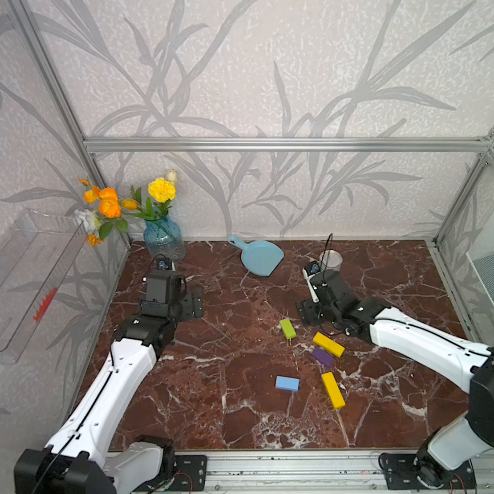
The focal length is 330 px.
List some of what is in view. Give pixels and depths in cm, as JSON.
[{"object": "orange yellow flower bouquet", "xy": [113, 212], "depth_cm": 80.8}]
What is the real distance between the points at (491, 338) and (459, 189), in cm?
48.8
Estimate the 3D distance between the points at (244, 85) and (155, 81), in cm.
23.1
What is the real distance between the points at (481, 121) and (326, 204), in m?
0.500
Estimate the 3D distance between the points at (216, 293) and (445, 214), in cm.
86.7
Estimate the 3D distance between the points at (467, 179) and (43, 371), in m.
1.350
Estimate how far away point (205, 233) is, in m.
1.256
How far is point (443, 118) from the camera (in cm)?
93.0
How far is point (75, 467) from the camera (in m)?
0.385
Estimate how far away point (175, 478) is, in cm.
73.9
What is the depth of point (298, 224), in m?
1.227
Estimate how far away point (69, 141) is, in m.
0.926
